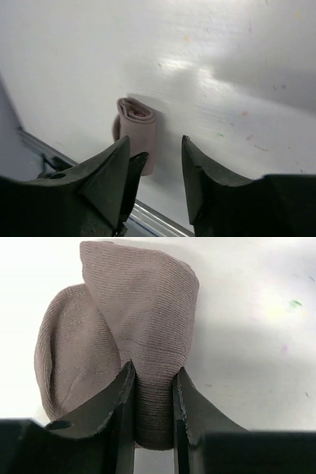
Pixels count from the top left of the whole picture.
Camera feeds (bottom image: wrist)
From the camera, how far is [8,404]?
163mm

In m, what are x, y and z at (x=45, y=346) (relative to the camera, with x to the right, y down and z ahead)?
(-0.058, -0.005, 0.157)

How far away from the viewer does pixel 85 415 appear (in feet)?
0.277

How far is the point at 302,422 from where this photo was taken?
0.208 m

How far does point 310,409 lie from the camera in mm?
207

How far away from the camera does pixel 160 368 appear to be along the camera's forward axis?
126 mm

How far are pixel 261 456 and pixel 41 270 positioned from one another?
0.504ft

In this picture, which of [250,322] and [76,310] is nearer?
[76,310]

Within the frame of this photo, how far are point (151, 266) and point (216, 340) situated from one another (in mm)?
71

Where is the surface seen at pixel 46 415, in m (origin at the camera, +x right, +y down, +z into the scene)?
(-0.061, 0.033, 0.168)

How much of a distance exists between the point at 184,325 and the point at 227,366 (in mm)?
67

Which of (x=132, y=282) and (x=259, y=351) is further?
(x=259, y=351)

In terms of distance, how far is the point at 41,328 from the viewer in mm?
158

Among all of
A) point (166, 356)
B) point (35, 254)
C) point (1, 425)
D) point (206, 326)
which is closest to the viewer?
point (1, 425)

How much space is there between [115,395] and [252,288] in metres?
0.123

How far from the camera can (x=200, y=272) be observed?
0.174m

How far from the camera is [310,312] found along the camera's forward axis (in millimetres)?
195

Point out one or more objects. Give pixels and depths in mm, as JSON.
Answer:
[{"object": "taupe sock", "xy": [144, 310], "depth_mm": 131}]
